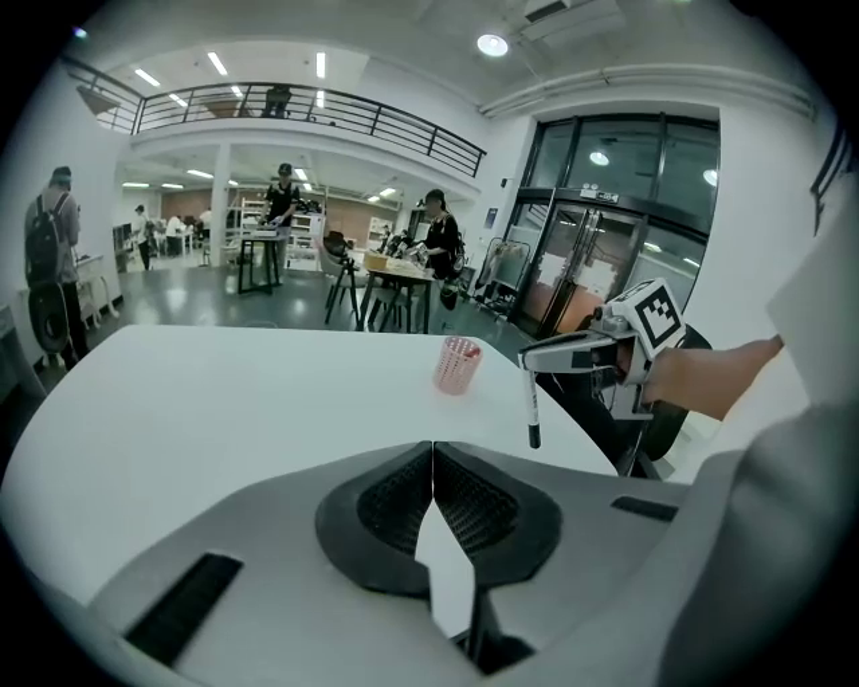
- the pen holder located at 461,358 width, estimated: 75 mm
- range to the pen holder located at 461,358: 380 mm
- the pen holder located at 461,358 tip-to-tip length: 124 mm
